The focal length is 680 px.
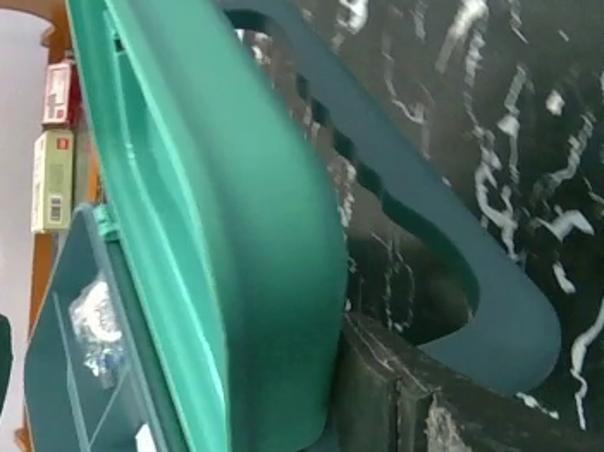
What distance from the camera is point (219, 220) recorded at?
0.360ft

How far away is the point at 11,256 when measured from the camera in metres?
0.831

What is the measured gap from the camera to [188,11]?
13.9cm

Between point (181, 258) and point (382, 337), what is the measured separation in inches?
6.48

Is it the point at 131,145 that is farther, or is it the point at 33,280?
the point at 33,280

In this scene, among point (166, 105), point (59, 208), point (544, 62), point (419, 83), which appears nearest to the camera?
point (166, 105)

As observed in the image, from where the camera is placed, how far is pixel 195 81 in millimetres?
127

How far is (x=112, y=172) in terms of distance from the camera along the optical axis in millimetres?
312

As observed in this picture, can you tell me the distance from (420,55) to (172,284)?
163 millimetres

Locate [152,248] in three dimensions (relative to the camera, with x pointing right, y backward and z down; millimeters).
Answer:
(-66, -290, 10)

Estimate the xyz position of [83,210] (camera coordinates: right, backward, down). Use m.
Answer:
(-0.111, -0.333, -0.008)

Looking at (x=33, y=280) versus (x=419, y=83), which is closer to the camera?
(x=419, y=83)

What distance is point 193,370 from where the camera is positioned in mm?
248

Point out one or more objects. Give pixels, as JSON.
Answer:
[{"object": "handle", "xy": [444, 224]}]

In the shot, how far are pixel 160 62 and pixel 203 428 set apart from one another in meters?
0.148

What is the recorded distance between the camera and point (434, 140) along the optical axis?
326 mm

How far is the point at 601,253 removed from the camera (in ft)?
0.847

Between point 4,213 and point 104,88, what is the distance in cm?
60.3
